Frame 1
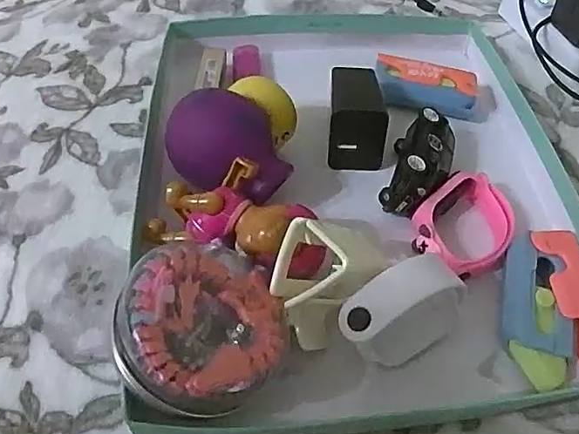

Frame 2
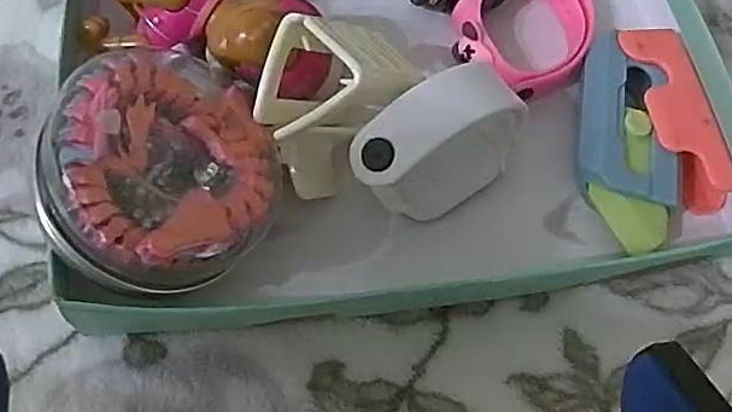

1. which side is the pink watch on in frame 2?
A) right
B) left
A) right
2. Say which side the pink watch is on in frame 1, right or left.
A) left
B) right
B) right
